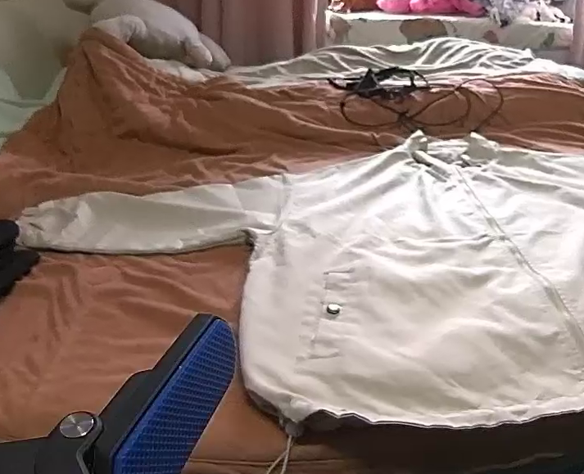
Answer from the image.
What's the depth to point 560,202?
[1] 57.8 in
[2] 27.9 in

2

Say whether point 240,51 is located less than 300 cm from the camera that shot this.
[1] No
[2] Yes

2

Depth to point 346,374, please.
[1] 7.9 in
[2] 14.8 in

2

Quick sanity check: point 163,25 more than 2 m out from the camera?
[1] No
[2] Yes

1

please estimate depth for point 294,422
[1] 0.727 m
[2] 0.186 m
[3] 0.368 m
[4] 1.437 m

3

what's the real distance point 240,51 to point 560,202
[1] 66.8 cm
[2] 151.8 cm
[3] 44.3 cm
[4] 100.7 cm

2

